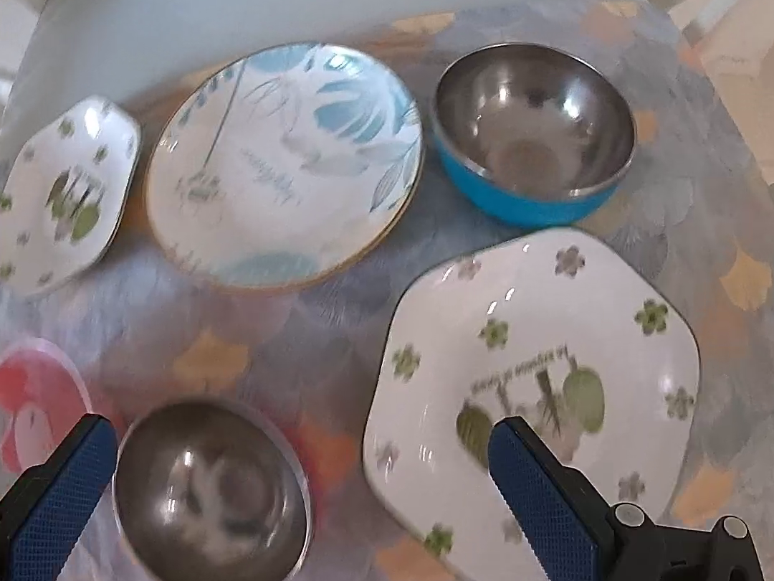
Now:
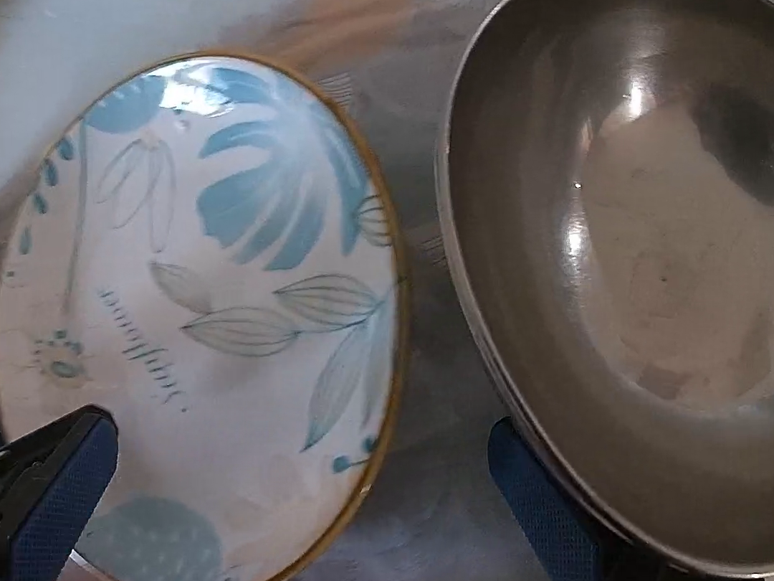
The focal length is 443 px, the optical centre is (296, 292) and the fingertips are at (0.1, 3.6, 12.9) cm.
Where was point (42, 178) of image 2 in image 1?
[205, 87]
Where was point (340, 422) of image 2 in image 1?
[389, 196]
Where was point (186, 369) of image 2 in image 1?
[300, 184]
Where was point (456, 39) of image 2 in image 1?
[443, 63]
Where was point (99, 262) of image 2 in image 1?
[241, 137]
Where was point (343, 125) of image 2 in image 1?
[404, 83]
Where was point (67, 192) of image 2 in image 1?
[221, 98]
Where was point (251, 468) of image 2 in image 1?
[337, 225]
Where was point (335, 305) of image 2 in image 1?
[388, 153]
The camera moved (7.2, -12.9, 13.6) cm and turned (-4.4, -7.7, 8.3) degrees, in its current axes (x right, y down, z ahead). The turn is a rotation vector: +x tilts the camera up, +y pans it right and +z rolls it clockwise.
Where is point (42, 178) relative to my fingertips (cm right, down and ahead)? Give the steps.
Same point in image 1: (205, 87)
Lens distortion: too large to triangulate
Estimated depth ≈ 19.3 cm
Right of the camera ≈ -12.9 cm
Down from the camera ≈ -5.8 cm
Offset = (right, down, depth) - fingertips = (-12.9, -5.8, 19.3) - (0.1, 3.6, 12.9) = (-13.0, -9.4, 6.4) cm
Would closing now pinch that exact spot? no
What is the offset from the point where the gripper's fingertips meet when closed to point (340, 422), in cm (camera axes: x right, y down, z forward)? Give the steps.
Same point in image 1: (389, 196)
Lens distortion: small
With the camera's turn undone = (389, 196) rotated by (4.4, 7.7, -8.3) degrees = (437, 138)
Disparity in y = 138 - 422 = -284 px
Pixels from centre = 138 - 292 = -154 px
Depth = (focal length × move down - pixels from centre × move ahead) / disparity = (443 × (-12.9) - (-154) × 13.6) / (-284) = (-5714.7 - (-2094.4)) / (-284) = -3620.3 / (-284) = 12.7 cm
Right of the camera ≈ 1.3 cm
Down from the camera ≈ 3.9 cm
Offset = (right, down, depth) - fingertips = (1.3, 3.9, 12.7) - (0.1, 3.6, 12.9) = (1.2, 0.3, -0.2) cm
Would closing now pinch that exact spot? yes
